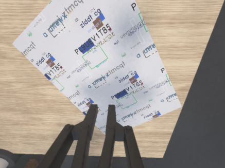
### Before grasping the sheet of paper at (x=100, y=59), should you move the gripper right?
No.

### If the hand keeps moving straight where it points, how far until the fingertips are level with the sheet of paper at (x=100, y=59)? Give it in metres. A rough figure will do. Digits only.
0.11

